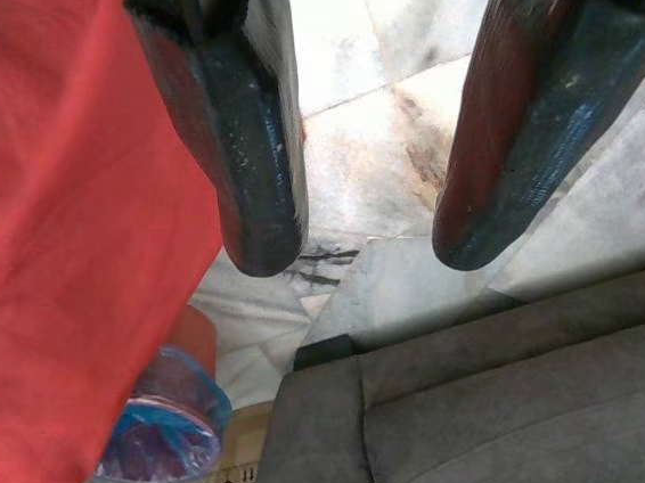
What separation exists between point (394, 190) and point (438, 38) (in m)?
0.254

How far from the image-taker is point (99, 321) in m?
0.381

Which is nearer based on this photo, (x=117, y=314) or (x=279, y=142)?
(x=279, y=142)

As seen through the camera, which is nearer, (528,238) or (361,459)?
(361,459)

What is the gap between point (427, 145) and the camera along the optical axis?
75.0 centimetres

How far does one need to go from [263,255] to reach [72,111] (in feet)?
1.110

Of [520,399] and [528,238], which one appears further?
[528,238]

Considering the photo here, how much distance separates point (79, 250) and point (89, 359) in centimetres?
9.1

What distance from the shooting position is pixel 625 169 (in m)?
0.796

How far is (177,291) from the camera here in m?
0.466

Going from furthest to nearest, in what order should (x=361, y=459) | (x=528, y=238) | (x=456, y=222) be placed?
(x=528, y=238) → (x=361, y=459) → (x=456, y=222)

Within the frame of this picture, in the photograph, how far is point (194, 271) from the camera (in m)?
0.490

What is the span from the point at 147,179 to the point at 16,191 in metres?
0.125

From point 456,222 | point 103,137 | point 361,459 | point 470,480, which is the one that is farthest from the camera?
point 361,459

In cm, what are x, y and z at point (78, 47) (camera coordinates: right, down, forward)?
(-20.1, -16.0, 37.6)

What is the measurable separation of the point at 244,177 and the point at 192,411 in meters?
0.747

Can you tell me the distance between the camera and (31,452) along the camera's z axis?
13.36 inches

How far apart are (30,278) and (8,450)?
0.128 meters

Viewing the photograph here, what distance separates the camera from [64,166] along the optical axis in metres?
0.341

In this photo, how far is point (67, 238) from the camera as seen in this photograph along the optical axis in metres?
0.351

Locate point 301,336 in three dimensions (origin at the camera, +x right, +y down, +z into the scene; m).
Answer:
(-0.047, 0.213, 0.998)

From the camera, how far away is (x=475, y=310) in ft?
3.195

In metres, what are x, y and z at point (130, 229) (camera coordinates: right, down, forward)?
(-0.174, -0.011, 0.409)
